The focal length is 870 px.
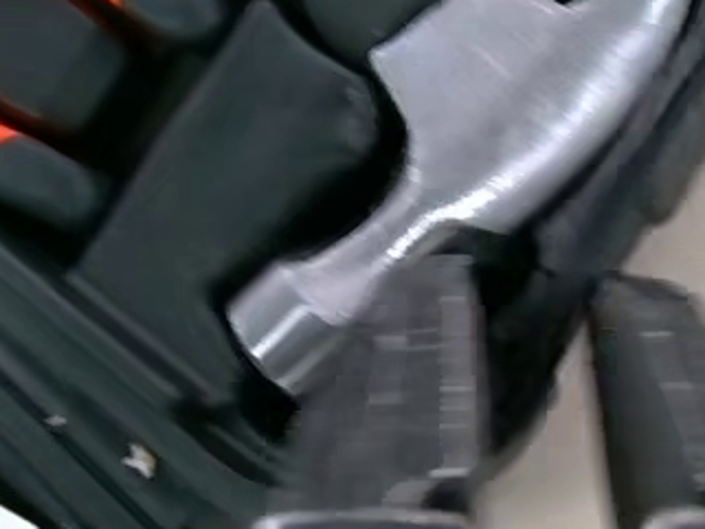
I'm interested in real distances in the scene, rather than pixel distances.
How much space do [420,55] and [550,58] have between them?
0.02 meters

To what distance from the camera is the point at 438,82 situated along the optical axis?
0.398 feet

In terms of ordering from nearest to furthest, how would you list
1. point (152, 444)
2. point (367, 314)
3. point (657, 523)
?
1. point (657, 523)
2. point (367, 314)
3. point (152, 444)

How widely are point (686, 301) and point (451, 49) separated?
0.163 feet

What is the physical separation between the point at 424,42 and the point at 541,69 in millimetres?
19

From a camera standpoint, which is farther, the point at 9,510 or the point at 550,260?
the point at 9,510

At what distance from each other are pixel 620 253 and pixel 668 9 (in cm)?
3.2

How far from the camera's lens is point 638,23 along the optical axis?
108 mm

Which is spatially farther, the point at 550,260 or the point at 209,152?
the point at 209,152

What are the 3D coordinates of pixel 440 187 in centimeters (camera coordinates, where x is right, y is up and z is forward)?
(1.2, 1.0, 11.5)

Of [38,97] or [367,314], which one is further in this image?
[38,97]

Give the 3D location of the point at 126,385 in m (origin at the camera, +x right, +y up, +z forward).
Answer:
(-0.032, -0.017, 0.131)

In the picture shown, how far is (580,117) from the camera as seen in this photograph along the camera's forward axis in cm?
10.9

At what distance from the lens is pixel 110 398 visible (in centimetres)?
13.2

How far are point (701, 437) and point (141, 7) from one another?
11.5 centimetres

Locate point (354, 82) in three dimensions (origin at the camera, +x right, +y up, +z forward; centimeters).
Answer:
(0.1, 2.7, 12.8)

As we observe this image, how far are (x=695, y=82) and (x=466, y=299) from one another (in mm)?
43

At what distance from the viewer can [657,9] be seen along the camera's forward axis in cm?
10.7

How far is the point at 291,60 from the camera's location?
0.441 ft

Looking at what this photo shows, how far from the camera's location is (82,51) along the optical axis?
155mm

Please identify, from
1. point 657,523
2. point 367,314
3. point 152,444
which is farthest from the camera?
point 152,444

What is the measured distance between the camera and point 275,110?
13.4 centimetres

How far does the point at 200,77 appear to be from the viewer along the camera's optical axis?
142mm
